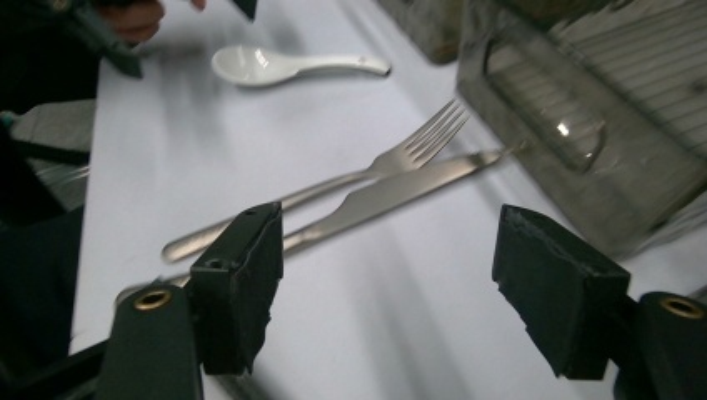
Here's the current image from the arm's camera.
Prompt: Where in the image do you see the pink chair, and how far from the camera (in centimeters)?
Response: This image doesn't seem to have a pink chair in it.

Prompt: I want to know how far the fork at column 367, row 170 is from the camera. Reply in plain English.
Response: 22.2 cm, roughly.

